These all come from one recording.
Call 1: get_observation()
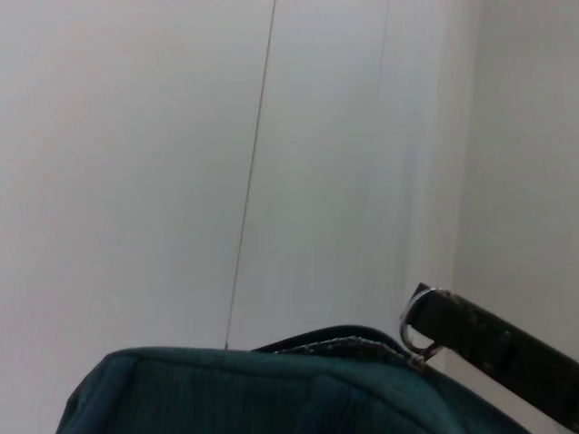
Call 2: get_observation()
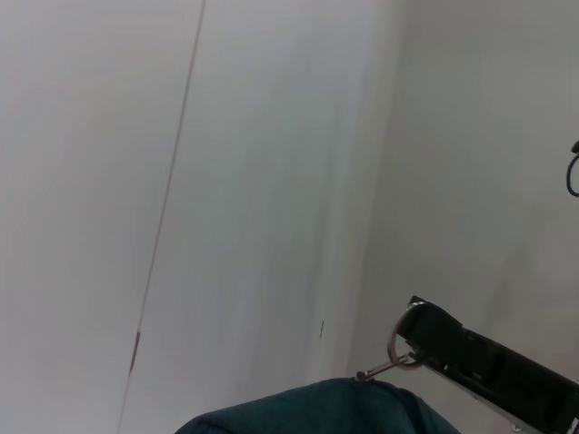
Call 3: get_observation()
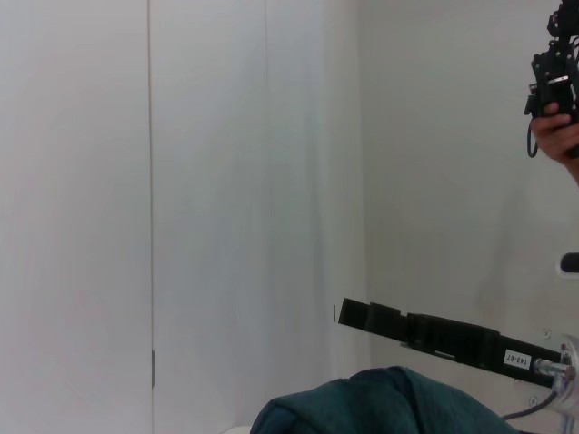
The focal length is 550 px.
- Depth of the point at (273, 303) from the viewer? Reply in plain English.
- The depth is 1.00 m.
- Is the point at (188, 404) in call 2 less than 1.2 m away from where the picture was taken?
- Yes.
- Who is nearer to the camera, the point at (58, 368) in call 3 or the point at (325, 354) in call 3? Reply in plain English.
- The point at (58, 368) in call 3 is closer.
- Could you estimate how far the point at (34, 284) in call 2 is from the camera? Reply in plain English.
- Estimated at 0.47 m.
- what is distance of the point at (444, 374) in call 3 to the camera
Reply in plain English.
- The depth is 1.63 m.
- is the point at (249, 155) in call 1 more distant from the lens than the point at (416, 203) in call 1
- No.
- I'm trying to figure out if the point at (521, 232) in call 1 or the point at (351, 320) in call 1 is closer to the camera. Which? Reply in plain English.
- The closer one is the point at (351, 320) in call 1.
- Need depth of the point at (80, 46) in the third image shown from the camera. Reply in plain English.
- Approximately 0.57 m.
